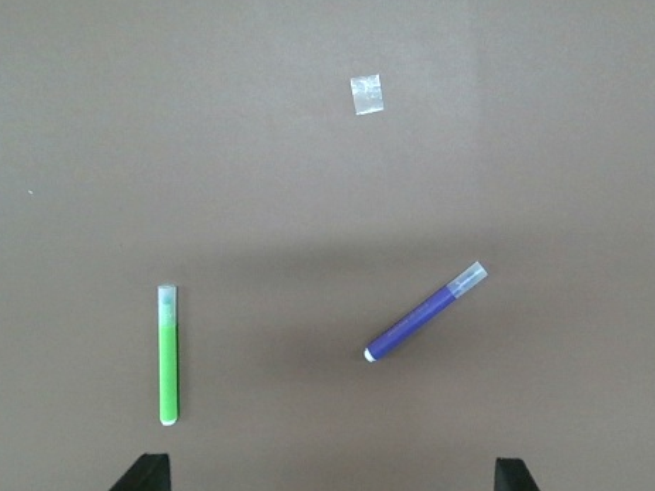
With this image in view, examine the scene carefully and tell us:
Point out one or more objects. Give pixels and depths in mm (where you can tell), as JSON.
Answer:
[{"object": "purple pen", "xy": [425, 313], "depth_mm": 479}, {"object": "green pen", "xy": [169, 357], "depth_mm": 504}, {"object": "small clear scrap", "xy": [365, 95]}]

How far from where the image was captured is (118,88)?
18.62 inches

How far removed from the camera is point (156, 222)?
0.490m

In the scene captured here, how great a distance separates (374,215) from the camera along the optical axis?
47.4 centimetres

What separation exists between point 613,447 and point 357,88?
0.407m

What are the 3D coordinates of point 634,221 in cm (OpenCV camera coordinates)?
(26.7, -2.1, 45.7)

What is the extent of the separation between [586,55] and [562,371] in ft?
0.904

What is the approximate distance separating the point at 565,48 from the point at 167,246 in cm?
37.6

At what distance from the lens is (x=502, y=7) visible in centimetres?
43.7

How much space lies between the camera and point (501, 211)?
465mm

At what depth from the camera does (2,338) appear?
0.520 meters

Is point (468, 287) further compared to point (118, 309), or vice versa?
point (118, 309)

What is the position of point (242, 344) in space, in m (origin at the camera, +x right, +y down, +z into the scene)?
(-0.076, 0.090, 0.503)

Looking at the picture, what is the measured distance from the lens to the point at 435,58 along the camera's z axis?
0.448 m

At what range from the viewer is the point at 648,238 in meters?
0.458

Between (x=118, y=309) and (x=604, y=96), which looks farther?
(x=118, y=309)

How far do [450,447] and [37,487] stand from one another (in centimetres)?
40.3

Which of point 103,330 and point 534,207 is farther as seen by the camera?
point 103,330
